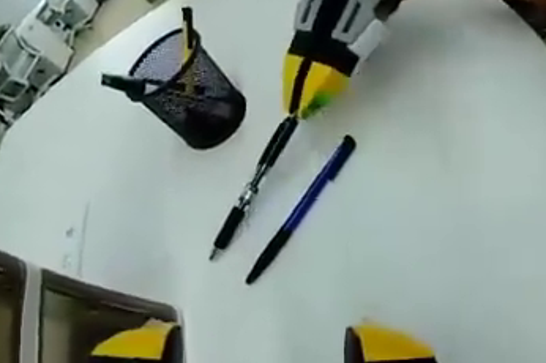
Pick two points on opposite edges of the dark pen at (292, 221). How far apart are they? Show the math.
True size ≈ 14.3 cm
Endpoints: (248, 284), (352, 139)
Apparent size = √((352 - 248)² + (284 - 139)²) = 178 px
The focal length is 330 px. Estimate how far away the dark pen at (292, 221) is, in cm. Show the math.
Depth = focal length · true size / apparent size = 330 · 14.3 / 178 = 26.5 cm
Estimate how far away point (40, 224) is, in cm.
45.8
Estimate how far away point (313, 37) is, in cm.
24.6
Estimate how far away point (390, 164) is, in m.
0.246
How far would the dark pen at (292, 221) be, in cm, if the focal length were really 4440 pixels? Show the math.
Depth = focal length · true size / apparent size = 4440 · 14.3 / 178 = 356.7 cm
